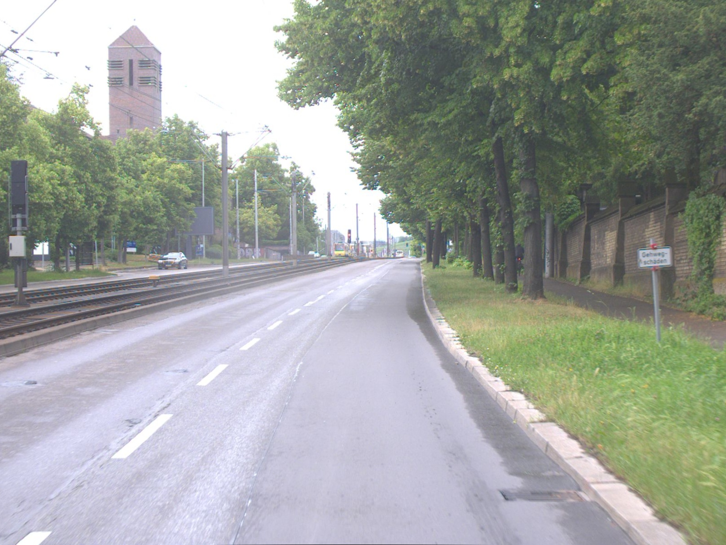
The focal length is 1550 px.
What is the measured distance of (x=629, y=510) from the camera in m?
8.70

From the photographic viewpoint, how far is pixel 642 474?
31.1 feet

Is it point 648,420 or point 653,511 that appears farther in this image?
point 648,420

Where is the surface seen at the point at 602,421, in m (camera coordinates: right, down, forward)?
(1.78, 1.10, 11.60)

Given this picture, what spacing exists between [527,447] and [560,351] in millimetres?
5282

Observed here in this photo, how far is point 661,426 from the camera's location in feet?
34.4

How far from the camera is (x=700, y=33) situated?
2600 cm

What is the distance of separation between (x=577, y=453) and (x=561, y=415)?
171 centimetres

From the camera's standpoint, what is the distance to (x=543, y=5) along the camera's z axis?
32.3m

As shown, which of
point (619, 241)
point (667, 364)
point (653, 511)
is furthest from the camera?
point (619, 241)

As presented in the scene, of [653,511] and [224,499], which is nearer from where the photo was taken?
[653,511]

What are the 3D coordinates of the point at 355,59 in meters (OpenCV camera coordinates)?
(-0.16, -4.93, 36.24)

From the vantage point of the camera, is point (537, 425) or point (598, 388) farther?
point (598, 388)

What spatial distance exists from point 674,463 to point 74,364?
12.0 m

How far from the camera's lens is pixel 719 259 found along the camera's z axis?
31.6m

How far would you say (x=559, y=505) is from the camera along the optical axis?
9.32m

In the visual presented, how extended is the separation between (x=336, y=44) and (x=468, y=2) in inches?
188

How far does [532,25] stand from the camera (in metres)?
31.7

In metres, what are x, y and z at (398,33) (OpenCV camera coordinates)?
(0.77, -5.17, 33.92)

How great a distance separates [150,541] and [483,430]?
5.46 metres

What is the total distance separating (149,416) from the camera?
1450cm

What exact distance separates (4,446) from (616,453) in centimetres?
472

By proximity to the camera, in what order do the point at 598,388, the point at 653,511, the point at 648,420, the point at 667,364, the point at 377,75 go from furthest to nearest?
the point at 377,75 > the point at 667,364 > the point at 598,388 > the point at 648,420 > the point at 653,511
